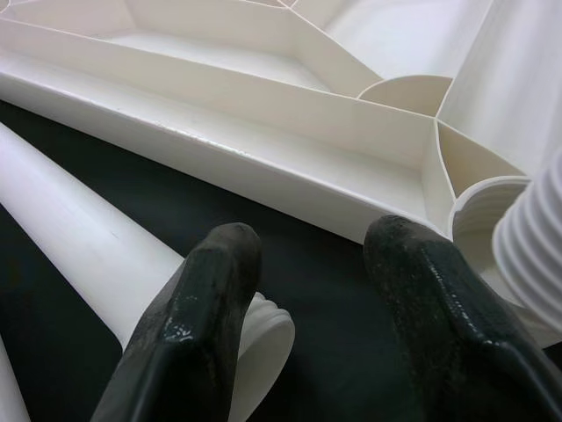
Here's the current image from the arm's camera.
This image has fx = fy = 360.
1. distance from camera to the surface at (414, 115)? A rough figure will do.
161 millimetres
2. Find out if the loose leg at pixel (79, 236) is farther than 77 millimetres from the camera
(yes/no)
Yes
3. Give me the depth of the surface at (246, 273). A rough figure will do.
81 millimetres
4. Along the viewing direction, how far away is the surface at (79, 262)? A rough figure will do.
134 millimetres
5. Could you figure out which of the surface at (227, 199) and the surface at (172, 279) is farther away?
The surface at (227, 199)
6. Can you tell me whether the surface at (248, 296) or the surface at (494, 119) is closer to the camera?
The surface at (248, 296)
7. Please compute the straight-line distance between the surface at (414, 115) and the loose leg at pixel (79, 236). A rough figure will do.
148 millimetres
